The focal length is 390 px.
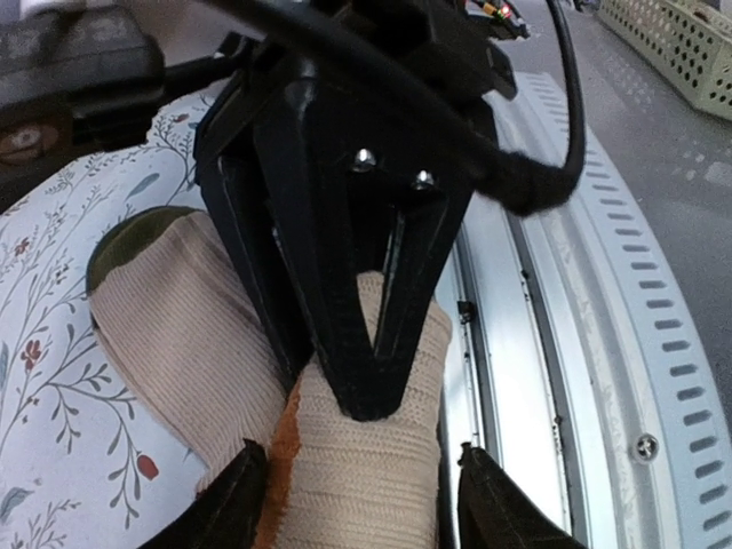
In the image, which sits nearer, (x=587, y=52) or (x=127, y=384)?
(x=127, y=384)

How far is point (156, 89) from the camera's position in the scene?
66mm

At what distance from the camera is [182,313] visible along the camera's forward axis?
0.14m

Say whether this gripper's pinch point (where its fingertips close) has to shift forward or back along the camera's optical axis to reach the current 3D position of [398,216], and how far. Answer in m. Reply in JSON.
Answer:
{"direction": "forward", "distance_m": 0.018}

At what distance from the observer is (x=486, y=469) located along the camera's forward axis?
0.08m

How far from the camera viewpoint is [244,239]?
0.335ft

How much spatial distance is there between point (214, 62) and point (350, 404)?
0.316 feet

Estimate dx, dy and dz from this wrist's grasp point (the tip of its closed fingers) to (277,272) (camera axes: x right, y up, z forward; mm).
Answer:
(-23, 51, 11)

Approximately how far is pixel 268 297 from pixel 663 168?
0.847ft

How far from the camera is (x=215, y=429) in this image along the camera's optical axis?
117 millimetres

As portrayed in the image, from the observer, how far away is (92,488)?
0.347 feet

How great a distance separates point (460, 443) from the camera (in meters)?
0.12

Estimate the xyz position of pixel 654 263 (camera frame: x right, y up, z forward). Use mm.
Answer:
(145, 3, 156)

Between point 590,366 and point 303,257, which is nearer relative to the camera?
point 303,257

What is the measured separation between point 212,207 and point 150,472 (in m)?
0.10

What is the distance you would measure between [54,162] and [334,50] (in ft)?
0.94

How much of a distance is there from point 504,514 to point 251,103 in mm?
111

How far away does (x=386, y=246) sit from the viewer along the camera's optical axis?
0.390 ft

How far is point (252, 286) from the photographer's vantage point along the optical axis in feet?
0.34

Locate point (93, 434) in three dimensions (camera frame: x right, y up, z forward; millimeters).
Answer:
(-105, -65, 119)

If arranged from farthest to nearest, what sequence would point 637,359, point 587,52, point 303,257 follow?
point 587,52, point 637,359, point 303,257

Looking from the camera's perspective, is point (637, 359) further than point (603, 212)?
No

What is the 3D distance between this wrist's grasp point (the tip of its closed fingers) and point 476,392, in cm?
5.4

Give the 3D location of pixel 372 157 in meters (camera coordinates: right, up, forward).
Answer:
(0.002, 0.026, 0.089)

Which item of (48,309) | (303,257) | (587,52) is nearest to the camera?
(303,257)

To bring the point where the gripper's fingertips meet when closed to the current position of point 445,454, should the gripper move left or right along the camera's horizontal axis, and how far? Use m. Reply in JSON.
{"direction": "right", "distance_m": 0.027}

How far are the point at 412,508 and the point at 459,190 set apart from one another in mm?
86
